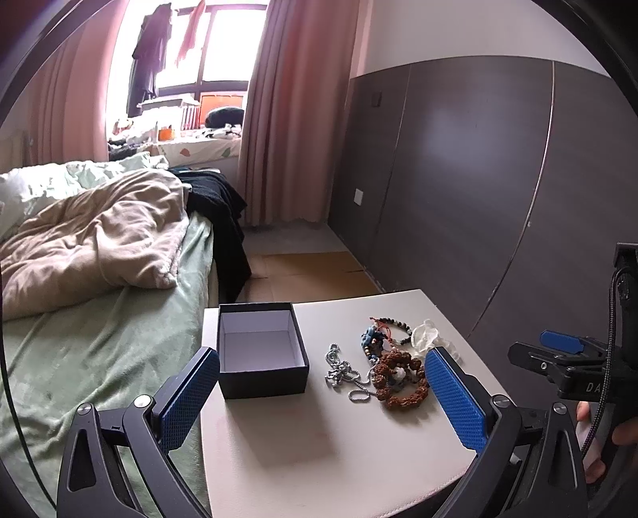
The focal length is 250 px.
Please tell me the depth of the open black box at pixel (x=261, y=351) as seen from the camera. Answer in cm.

32.9 cm.

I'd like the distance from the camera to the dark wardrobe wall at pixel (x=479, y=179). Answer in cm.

65.0 cm.

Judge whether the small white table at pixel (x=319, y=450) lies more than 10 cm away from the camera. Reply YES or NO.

YES.

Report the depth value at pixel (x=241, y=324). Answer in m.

0.342 m.

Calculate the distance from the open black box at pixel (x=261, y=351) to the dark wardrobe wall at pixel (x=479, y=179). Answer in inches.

32.1 in.

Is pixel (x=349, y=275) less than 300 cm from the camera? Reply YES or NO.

YES.

